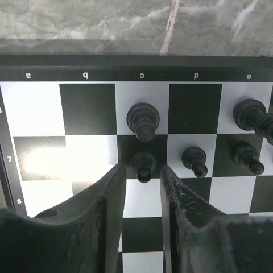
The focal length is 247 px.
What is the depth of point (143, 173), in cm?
15.8
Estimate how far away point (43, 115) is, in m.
0.146
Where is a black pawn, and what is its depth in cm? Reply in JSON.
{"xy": [144, 165], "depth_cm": 16.0}
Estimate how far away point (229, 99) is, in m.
0.150
